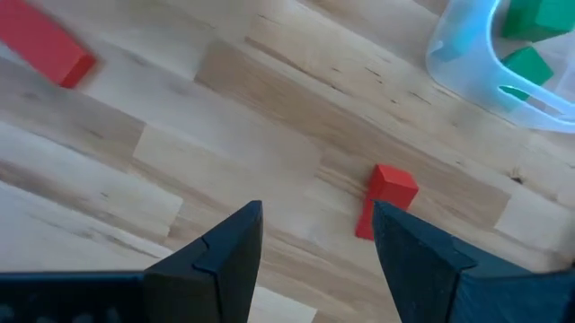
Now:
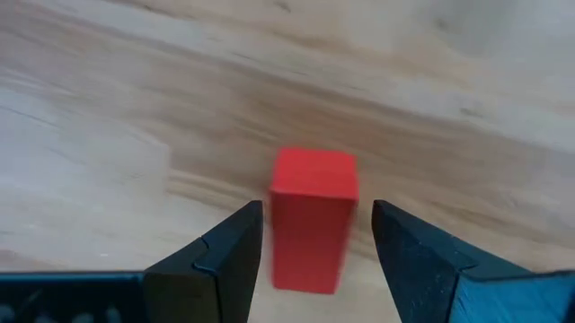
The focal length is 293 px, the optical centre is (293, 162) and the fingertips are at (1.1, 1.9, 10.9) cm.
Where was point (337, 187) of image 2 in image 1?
[407, 183]
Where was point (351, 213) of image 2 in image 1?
[416, 196]
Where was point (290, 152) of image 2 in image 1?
[385, 166]
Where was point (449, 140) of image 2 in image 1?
[452, 174]
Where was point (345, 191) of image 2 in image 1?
[411, 185]
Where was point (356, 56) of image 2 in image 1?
[420, 130]
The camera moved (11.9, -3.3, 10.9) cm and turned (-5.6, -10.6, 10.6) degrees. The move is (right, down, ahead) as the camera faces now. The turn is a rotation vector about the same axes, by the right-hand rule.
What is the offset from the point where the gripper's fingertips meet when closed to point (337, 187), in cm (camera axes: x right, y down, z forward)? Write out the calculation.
Same point in image 1: (407, 183)
Lens distortion: small
Corrected for the turn = (407, 183) rotated by (5.6, 10.6, -10.6) degrees = (474, 126)
Shift in x = 474 - 337 = 137 px
Pixels from centre = 474 - 293 = 181 px
Depth = (focal length * move right - pixels from centre * move ahead) / shift = (293 * 11.9 - 181 * 10.9) / 137 = (3486.7 - 1972.9) / 137 = 1513.8 / 137 = 11.0 cm
Right of the camera = (x - centre x) * depth / focal length = (337 - 293) * 11.0 / 293 = 1.7 cm
Down from the camera = (y - centre y) * depth / focal length = (187 - 162) * 11.0 / 293 = 0.9 cm
Offset = (right, down, depth) - fingertips = (1.7, 0.9, 11.0) - (1.1, 1.9, 10.9) = (0.6, -1.0, 0.1) cm
Is that point where the fingertips would close? yes
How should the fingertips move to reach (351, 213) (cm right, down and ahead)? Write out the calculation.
Same point in image 1: (416, 196)
Lens distortion: small
Corrected for the turn = (416, 196) rotated by (5.6, 10.6, -10.6) degrees = (487, 138)
Shift in x = 487 - 351 = 136 px
Pixels from centre = 487 - 293 = 194 px
Depth = (focal length * move right - pixels from centre * move ahead) / shift = (293 * 11.9 - 194 * 10.9) / 136 = (3486.7 - 2114.6) / 136 = 1372.1 / 136 = 10.1 cm
Right of the camera = (x - centre x) * depth / focal length = (351 - 293) * 10.1 / 293 = 2.0 cm
Down from the camera = (y - centre y) * depth / focal length = (213 - 162) * 10.1 / 293 = 1.8 cm
Offset = (right, down, depth) - fingertips = (2.0, 1.8, 10.1) - (1.1, 1.9, 10.9) = (0.9, -0.1, -0.8) cm
Is that point where the fingertips would close? yes
